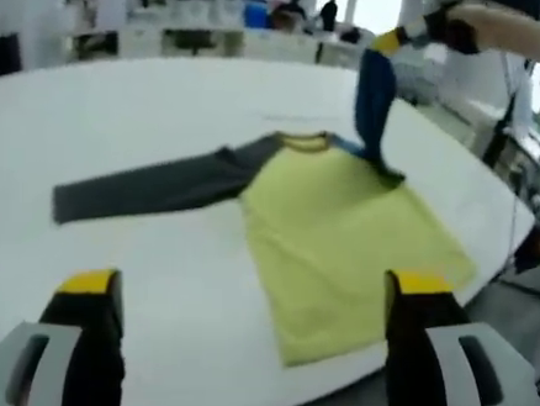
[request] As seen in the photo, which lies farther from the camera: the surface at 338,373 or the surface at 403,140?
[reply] The surface at 403,140.
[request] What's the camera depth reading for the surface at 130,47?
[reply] Approximately 1.77 m.
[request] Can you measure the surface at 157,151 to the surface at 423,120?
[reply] Approximately 0.96 m.
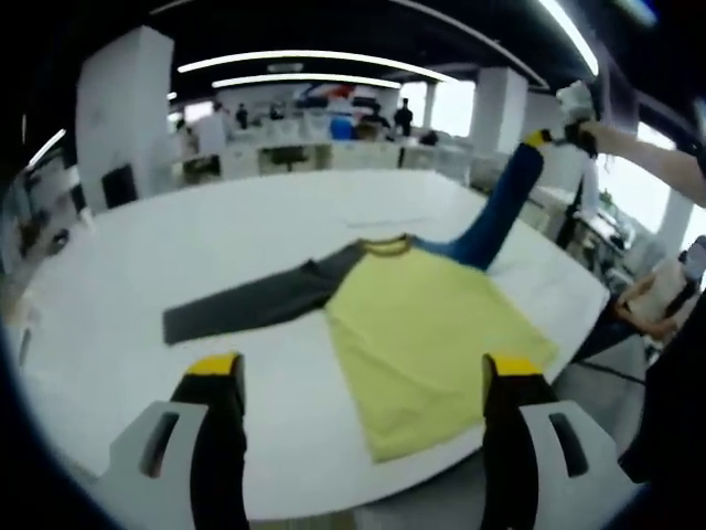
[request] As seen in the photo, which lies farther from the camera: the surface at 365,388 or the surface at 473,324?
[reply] The surface at 473,324.
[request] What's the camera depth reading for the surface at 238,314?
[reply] Approximately 0.34 m.
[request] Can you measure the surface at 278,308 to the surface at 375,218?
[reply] Approximately 0.42 m.
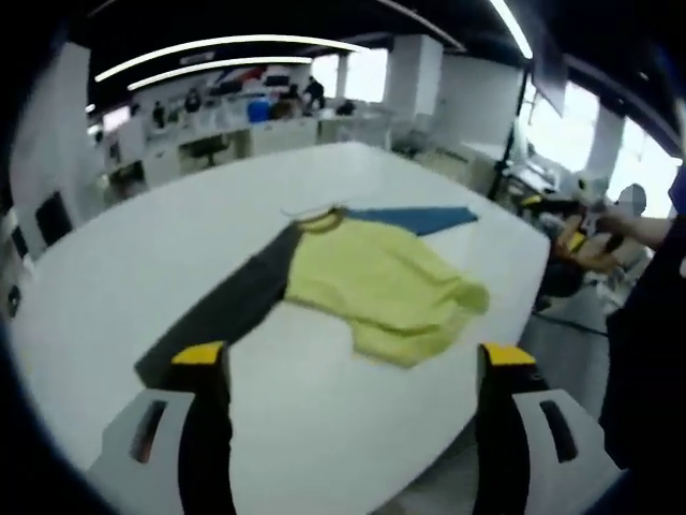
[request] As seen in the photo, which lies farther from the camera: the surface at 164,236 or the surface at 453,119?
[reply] The surface at 453,119.
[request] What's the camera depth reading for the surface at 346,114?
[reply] Approximately 2.76 m.
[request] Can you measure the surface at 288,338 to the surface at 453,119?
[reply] Approximately 5.03 m.
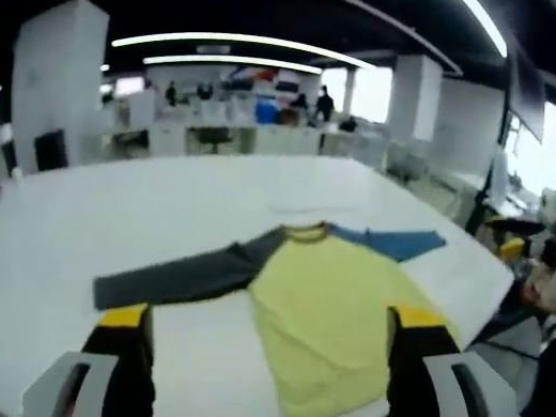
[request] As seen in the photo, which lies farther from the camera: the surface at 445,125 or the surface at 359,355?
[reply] The surface at 445,125.
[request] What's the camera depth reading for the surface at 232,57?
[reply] Approximately 5.11 m.
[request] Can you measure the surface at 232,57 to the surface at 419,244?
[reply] Approximately 6.39 m.
